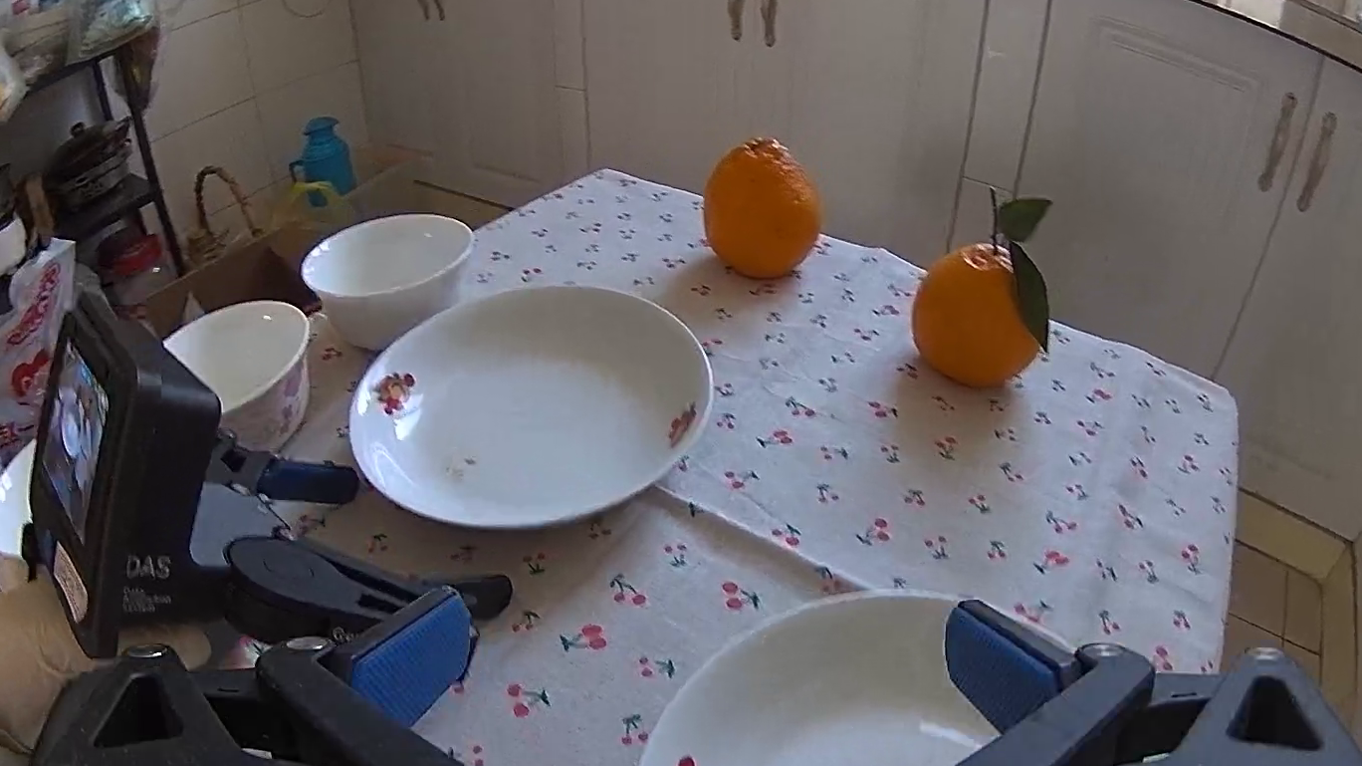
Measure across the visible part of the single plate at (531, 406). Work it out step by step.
True size ~ 18.3 cm
Edges: (353, 456), (709, 360)
Size in the image = sqrt((709 - 353)**2 + (456 - 360)**2) = 369 px
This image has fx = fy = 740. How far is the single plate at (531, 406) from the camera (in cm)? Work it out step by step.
Distance from the camera = focal length * true size / size in the image = 740 * 18.3 / 369 = 36.7 cm
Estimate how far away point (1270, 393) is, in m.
0.884
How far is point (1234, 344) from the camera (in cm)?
89.0
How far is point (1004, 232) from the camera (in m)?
0.371
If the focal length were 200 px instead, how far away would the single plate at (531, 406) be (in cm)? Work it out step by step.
Distance from the camera = focal length * true size / size in the image = 200 * 18.3 / 369 = 9.9 cm
